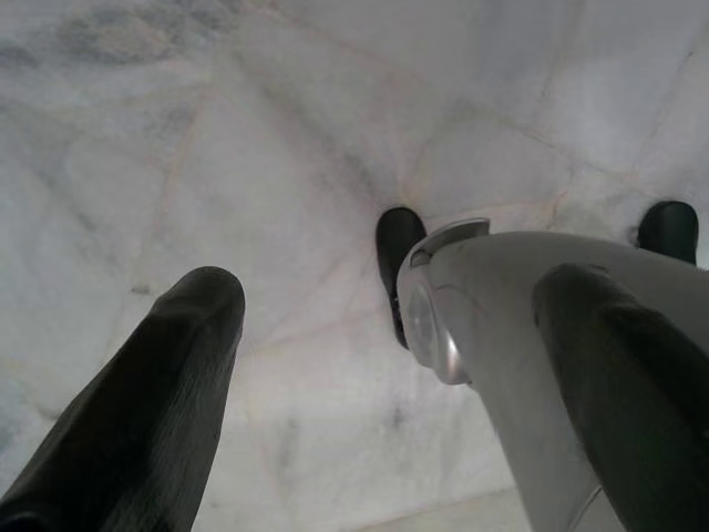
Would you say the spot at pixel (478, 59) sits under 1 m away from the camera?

Yes.

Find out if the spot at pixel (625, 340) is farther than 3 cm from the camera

Yes.

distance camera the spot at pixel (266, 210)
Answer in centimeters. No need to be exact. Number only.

58

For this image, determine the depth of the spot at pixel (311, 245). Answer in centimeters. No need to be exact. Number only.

59

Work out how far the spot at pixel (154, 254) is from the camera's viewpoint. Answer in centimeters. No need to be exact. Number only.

60

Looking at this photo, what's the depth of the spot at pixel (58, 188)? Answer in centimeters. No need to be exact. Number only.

60

